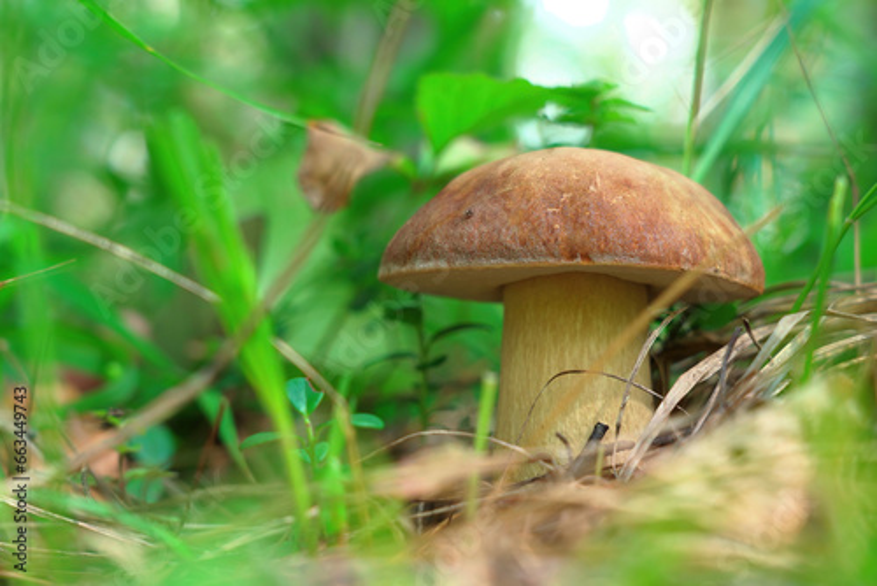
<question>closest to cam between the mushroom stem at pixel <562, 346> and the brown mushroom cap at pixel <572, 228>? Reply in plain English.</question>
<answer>Of the mushroom stem at pixel <562, 346> and the brown mushroom cap at pixel <572, 228>, the camera is closer to the brown mushroom cap.</answer>
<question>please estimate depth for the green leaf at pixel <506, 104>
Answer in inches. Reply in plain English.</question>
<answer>The camera is separated from the green leaf at pixel <506, 104> by 11.3 inches.</answer>
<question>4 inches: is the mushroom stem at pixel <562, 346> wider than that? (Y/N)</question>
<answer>N</answer>
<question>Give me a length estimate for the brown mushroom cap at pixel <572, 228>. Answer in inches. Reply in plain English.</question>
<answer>Lengthwise, the brown mushroom cap at pixel <572, 228> comes in at around 3.5 inches.</answer>
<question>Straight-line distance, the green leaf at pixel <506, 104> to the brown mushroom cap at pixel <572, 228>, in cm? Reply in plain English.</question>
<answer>The distance of the green leaf at pixel <506, 104> from the brown mushroom cap at pixel <572, 228> is about 8.2 centimeters.</answer>
